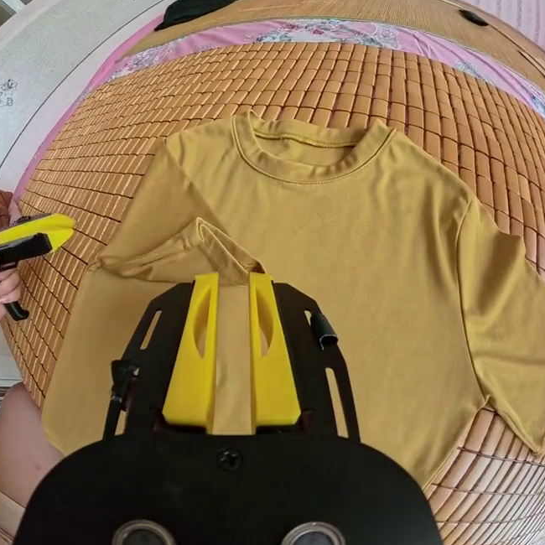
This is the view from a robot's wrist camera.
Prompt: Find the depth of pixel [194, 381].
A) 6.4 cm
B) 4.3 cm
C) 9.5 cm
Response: A)

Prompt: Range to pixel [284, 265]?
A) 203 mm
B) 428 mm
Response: A)

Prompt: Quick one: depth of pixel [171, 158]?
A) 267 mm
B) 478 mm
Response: A)

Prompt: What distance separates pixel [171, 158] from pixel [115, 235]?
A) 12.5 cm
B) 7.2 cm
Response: A)

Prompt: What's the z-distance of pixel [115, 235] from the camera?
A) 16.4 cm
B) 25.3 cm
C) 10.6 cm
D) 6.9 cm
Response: B)

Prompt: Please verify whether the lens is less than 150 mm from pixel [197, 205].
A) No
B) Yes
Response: A)

